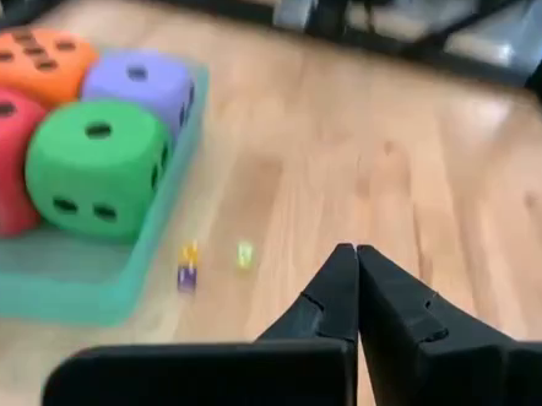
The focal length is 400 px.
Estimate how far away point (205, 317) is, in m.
0.282
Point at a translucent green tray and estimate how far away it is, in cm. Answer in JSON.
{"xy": [52, 276], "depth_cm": 27.9}
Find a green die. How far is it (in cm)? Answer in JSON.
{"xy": [101, 141], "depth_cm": 26.8}
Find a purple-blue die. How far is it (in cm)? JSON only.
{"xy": [141, 76], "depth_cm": 33.7}
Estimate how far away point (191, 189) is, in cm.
36.2
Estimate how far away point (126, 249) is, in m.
0.305
